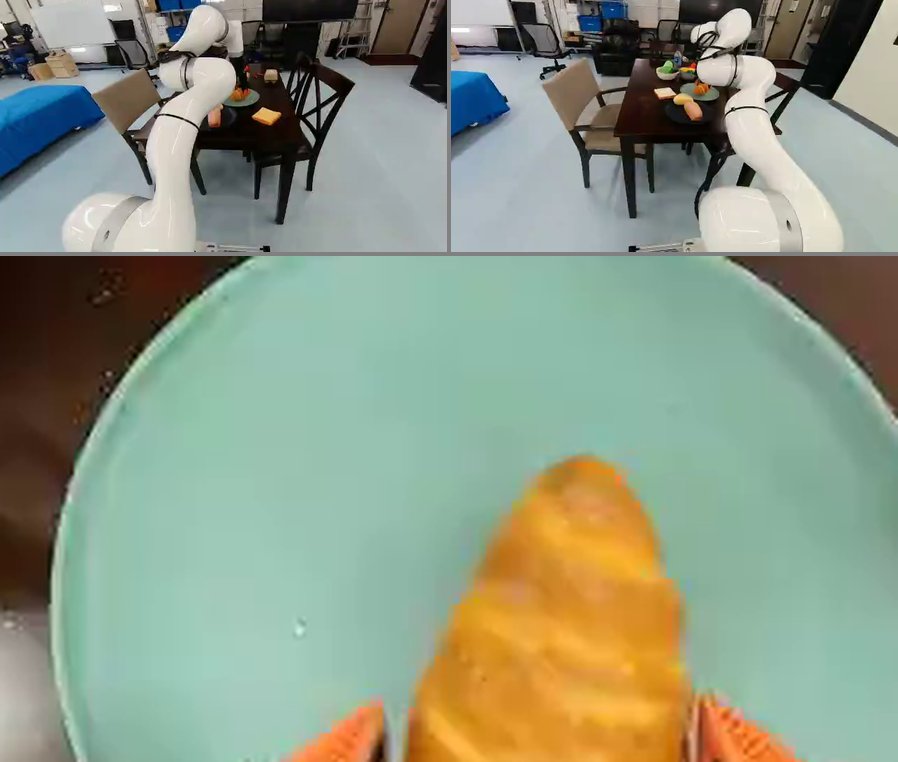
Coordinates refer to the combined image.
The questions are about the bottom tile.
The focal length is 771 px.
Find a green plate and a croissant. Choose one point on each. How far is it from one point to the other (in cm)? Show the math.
Green plate: at (242, 447), depth ≈ 20.7 cm
Croissant: at (558, 673), depth ≈ 16.2 cm
Gap in the image plane ≈ 10.2 cm
Depth gap = 20.7 - 16.2 = 4.5 cm
Distance = √(gap in the image plane² + depth gap²) = √(10.2² + 4.5²) = 11.1 cm
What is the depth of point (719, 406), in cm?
19.3
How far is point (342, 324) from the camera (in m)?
0.196
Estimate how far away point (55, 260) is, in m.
0.220
